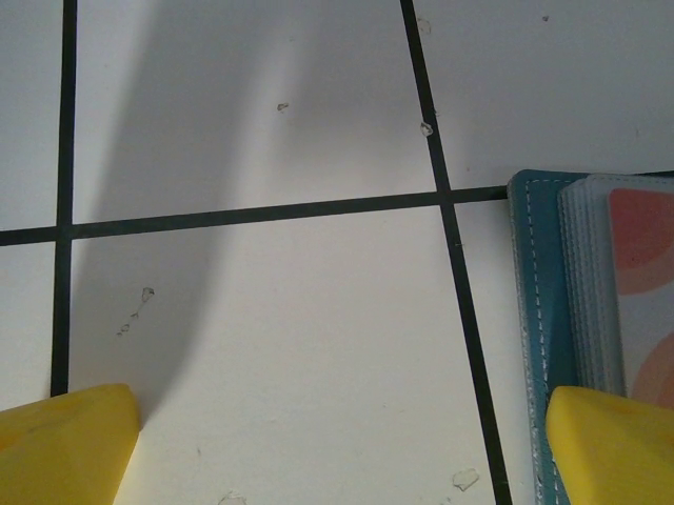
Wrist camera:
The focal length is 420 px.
Q: Determine the distance from the point at (449, 161) to the point at (20, 63). Use cm.
A: About 12.2 centimeters
Q: From where this photo was taken, how far away is the point at (20, 63)? Use cm.
A: About 11.5 centimeters
Q: From where this photo was taken, how far away is the point at (144, 152)? Use cm.
A: About 11.1 centimeters
Q: Report the depth value at the point at (449, 161). Use cm.
A: About 11.7 centimeters
Q: Find the distance between the point at (469, 123) and the camera. Use cm.
A: About 12.0 centimeters
Q: The point at (249, 31) is less than 16 centimeters from camera, true? Return a boolean.
A: True
